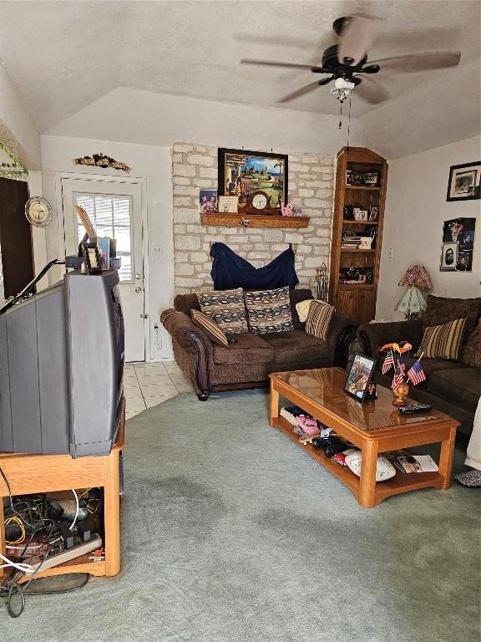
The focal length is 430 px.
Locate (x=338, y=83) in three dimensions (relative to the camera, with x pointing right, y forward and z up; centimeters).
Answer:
(61, 268, 147)

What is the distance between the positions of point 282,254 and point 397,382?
2.85 meters

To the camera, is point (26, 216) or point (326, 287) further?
point (326, 287)

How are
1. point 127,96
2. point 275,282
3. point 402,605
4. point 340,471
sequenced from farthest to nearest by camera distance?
point 275,282 → point 127,96 → point 340,471 → point 402,605

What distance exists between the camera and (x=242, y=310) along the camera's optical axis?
14.4 feet

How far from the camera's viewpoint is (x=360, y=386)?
103 inches

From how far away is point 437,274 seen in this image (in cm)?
449

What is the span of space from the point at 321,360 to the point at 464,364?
1255 millimetres

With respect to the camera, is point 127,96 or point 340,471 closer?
point 340,471

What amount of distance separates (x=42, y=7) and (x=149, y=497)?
8.18 ft

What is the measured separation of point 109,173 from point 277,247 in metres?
2.03

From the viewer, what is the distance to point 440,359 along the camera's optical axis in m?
3.41

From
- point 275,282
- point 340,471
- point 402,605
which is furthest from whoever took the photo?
point 275,282

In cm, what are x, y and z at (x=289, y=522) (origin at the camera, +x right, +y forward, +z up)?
(23, 206, -96)

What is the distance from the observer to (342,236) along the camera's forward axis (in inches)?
211

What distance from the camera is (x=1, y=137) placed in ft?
9.55

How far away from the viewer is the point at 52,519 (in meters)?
1.75

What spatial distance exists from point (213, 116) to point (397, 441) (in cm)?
360

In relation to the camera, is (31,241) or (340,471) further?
(31,241)

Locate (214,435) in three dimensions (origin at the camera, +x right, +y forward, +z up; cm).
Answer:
(-18, 304, -80)

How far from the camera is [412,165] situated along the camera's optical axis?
4852 millimetres

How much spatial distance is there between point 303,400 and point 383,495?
0.72 metres

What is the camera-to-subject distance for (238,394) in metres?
3.90
